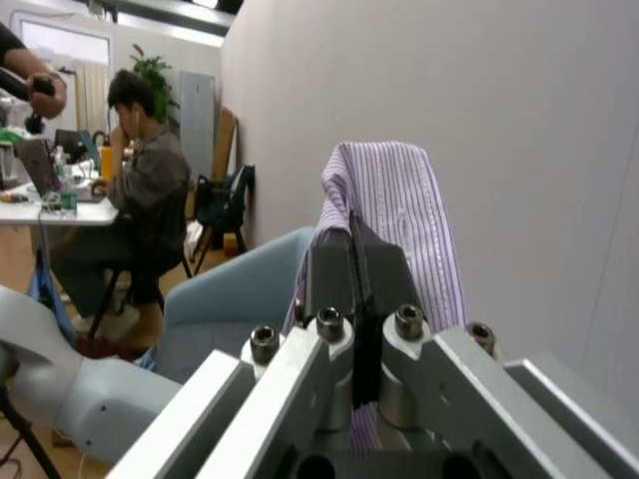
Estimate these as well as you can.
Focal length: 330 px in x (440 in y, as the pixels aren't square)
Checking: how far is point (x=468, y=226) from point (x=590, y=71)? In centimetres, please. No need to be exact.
33 cm.
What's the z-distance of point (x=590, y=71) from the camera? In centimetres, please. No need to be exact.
56 cm.
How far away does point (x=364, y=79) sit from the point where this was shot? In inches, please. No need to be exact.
50 in.
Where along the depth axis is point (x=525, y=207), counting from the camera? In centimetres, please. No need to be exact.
67 cm.
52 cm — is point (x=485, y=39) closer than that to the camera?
Nope.
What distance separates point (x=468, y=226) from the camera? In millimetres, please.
806 mm.
